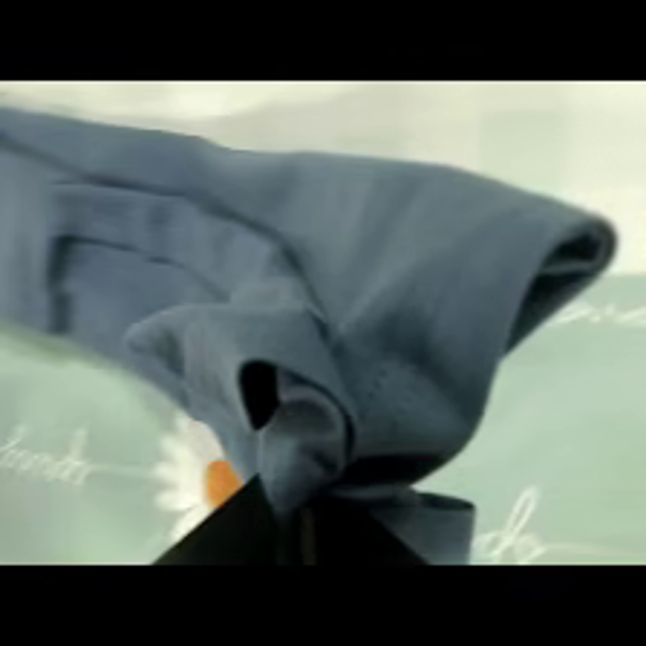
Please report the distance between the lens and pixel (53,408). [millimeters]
498 mm.
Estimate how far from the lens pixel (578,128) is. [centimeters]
Depth: 31.1 cm.
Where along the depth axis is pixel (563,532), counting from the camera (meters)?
Its depth is about 0.324 m.
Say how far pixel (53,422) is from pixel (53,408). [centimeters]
Just about 1.1 cm.
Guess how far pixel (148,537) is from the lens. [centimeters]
Maybe 46.5 cm.
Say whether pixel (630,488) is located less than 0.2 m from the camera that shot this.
no
